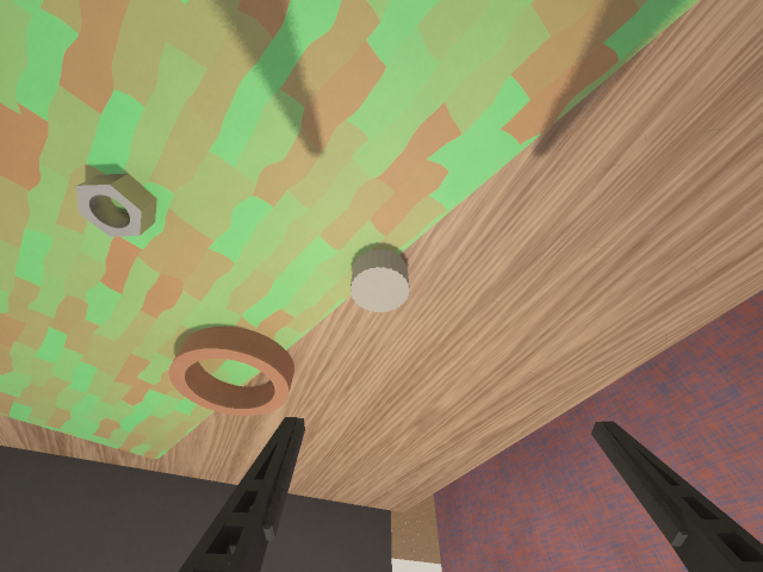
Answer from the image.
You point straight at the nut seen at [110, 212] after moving 19 centimeters left and 5 centimeters up.
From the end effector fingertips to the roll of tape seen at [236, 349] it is 20 centimeters.
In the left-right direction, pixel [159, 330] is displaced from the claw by 21 centimeters left.
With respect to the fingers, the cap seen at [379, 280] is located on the left.
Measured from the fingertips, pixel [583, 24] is 18 centimeters away.
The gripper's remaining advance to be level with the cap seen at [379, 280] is 12 centimeters.
